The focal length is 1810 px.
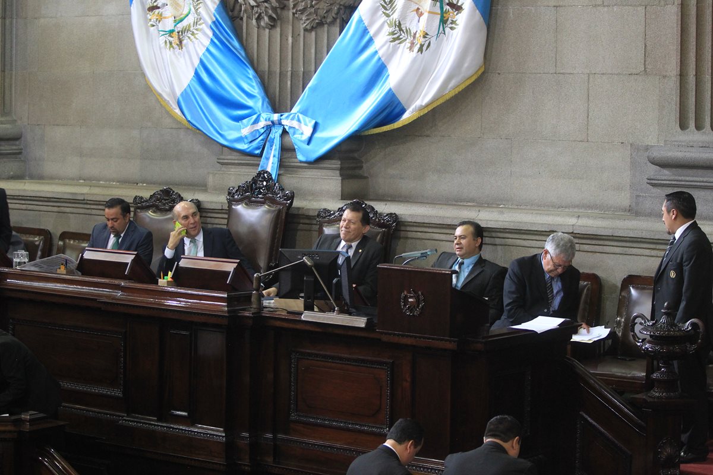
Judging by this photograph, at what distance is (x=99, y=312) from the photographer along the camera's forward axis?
9.56 m

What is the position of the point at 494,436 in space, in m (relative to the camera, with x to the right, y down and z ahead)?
(0.51, 0.73, 6.63)

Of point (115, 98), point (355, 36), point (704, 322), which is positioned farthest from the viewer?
point (115, 98)

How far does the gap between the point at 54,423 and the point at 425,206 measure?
4.76 meters

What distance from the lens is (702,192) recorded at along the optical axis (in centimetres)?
1105

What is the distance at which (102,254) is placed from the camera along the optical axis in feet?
32.9

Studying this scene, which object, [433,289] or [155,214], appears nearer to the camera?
[433,289]

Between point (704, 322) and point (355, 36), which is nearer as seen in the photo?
point (704, 322)

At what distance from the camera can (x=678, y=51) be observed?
1119 centimetres

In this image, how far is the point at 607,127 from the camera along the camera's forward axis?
11.8 meters

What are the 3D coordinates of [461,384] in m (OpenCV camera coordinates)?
(0.45, 0.63, 7.79)

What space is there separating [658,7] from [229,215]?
3.55 meters

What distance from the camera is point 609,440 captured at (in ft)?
26.9

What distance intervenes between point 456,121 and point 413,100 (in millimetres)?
347

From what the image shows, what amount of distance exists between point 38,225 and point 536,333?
8047 mm

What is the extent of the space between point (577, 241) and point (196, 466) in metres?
3.49

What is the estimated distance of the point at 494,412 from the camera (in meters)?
7.76

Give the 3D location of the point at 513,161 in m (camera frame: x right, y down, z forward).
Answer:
(1.07, -0.52, 12.39)

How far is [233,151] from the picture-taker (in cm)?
1390

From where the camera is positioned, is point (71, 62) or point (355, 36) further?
point (71, 62)

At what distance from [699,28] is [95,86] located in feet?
20.1

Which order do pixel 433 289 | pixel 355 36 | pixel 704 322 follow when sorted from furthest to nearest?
pixel 355 36, pixel 704 322, pixel 433 289

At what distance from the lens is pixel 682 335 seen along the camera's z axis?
25.1 feet
